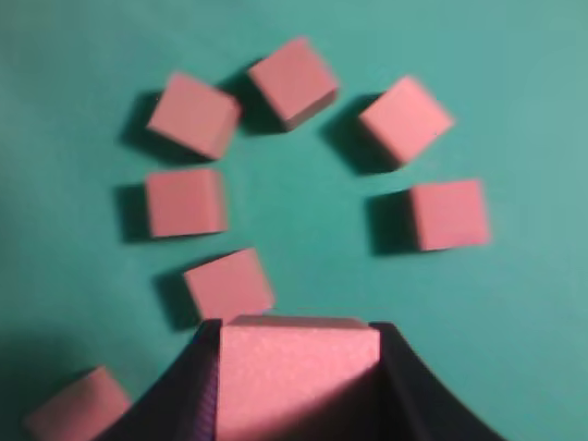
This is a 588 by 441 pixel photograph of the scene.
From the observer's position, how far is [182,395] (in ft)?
0.285

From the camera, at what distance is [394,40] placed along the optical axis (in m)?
0.275

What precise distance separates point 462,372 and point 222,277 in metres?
0.128

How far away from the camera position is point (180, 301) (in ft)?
0.900

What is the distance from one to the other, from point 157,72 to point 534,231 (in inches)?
8.32

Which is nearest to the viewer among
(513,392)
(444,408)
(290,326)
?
(444,408)

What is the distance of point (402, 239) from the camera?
0.269m

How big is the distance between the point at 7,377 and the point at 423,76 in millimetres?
262

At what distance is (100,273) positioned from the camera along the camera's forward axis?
10.91 inches

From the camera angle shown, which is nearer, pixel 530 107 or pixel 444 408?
pixel 444 408

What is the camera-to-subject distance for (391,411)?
0.096 meters

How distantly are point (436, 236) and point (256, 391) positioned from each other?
162 millimetres

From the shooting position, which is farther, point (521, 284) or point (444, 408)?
point (521, 284)

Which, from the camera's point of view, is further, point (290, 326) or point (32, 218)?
point (32, 218)

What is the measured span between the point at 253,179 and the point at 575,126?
16.5cm

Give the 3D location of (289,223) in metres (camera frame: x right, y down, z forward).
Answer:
(-0.003, 0.002, 0.273)

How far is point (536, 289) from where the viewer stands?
0.877 feet

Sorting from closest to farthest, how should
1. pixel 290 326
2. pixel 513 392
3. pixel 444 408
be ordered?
pixel 444 408 → pixel 290 326 → pixel 513 392

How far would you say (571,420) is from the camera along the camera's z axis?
0.265m

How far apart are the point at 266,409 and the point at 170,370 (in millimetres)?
20

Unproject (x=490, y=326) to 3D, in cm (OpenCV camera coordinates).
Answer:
(9.8, 5.2, 26.8)

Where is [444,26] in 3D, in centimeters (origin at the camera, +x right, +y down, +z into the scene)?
(7.8, -10.0, 27.4)

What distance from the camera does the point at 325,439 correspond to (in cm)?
10.2
